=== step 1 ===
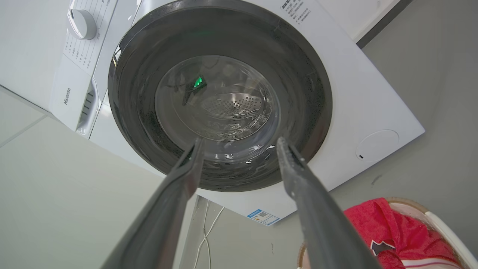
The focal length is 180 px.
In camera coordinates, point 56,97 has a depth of 47.9 centimetres.
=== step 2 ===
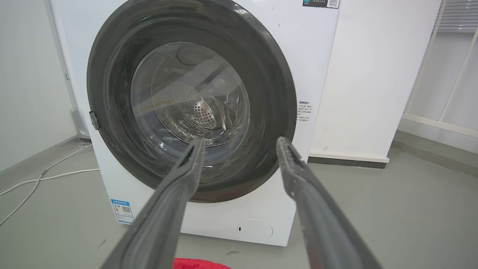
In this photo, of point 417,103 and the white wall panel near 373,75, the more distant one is point 417,103.
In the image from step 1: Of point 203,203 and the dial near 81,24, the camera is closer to the dial near 81,24.
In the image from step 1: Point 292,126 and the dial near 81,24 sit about 51.1 centimetres from each other.
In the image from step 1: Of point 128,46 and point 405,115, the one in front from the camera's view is point 128,46.
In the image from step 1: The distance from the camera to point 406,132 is 48.0 centimetres.
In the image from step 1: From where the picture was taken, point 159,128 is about 47.9 centimetres away.
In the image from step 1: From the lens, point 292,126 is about 42.8 centimetres away.
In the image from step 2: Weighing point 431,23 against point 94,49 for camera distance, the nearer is point 94,49.
